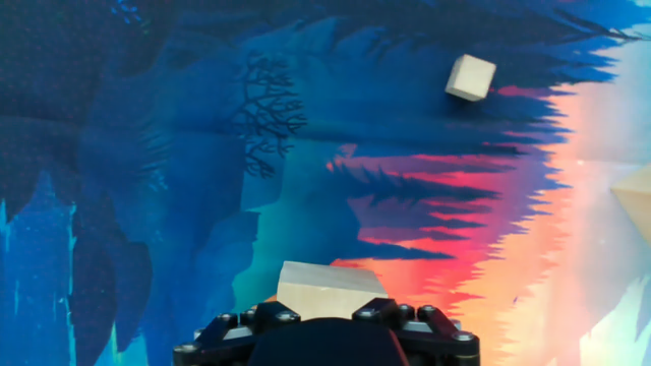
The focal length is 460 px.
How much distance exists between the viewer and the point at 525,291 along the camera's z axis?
307 mm

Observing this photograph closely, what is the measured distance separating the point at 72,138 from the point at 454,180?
0.810 ft

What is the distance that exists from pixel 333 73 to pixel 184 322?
19.1cm

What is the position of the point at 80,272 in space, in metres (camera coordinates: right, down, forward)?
(-0.164, 0.055, 0.304)

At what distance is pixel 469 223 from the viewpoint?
11.91 inches

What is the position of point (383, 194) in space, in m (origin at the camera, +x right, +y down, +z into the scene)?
(0.036, 0.003, 0.300)

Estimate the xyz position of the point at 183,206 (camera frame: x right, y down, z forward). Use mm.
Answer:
(-95, 11, 300)

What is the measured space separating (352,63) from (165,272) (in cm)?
18.3

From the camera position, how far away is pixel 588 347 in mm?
311

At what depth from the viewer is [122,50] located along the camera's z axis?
29.0 cm

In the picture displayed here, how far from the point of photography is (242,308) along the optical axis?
307mm

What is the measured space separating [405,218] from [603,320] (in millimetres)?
152

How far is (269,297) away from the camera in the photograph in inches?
12.04

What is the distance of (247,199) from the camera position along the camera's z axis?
0.983 feet

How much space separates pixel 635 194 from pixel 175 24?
12.37 inches

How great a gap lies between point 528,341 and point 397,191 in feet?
0.444

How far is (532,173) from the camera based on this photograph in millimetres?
300

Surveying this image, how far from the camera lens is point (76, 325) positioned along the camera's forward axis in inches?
12.10
